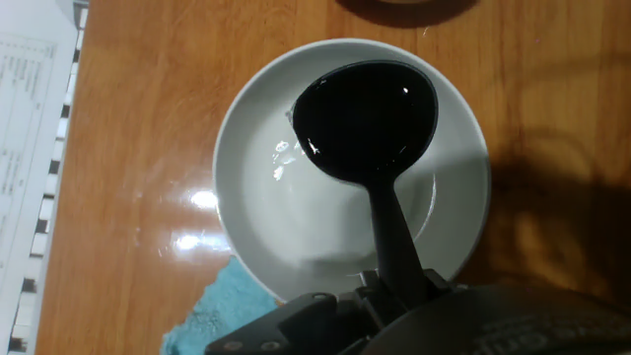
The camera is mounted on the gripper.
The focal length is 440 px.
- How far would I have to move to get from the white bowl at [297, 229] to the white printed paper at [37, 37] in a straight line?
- 25.6 cm
